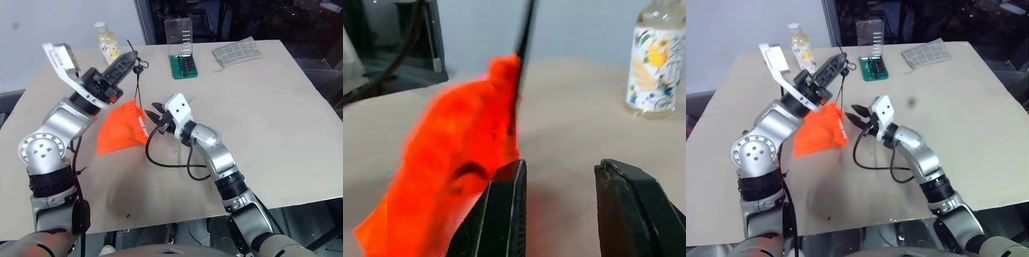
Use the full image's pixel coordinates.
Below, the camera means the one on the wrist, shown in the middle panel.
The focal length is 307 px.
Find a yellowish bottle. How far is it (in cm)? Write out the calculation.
Pixel: (659, 49)
Endpoints: (633, 41), (684, 51)
Size in the image = √((684 − 633)² + (51 − 41)²) = 52 px
True size ≈ 6.5 cm
Depth = focal length × true size ÷ size in the image = 307 × 6.5 ÷ 52 = 38.4 cm
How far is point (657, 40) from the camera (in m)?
0.372
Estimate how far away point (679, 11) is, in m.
0.365
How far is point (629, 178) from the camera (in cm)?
7.7
